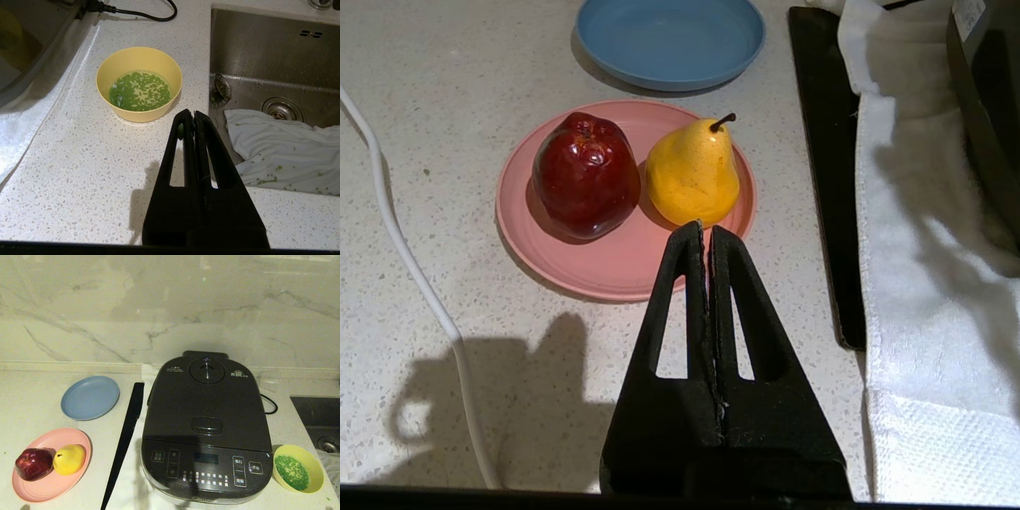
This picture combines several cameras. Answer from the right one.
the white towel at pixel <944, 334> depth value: 319 millimeters
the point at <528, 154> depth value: 363 millimeters
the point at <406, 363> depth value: 280 millimeters
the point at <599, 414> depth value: 276 millimeters
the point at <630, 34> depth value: 498 millimeters
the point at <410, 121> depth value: 394 millimeters
